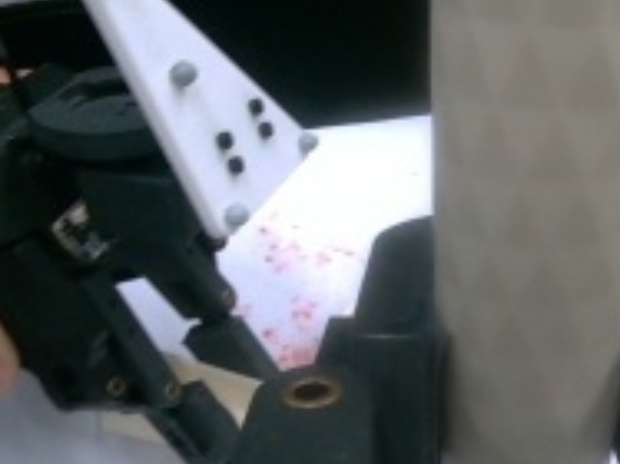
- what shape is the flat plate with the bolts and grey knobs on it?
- roughly triangular
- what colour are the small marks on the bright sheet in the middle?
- They're a pinkish red.
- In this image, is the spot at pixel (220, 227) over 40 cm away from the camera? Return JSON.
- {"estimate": false}
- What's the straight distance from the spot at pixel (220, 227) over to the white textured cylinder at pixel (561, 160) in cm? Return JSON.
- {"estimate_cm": 12.8}
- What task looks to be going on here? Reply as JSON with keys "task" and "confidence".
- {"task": "unclear, possibly handling something near a white sheet with marks on it", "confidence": "low"}
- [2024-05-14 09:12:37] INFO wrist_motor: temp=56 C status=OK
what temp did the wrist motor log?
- The wrist motor logged 56 C.
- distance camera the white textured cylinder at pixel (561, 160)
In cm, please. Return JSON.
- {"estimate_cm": 6.2}
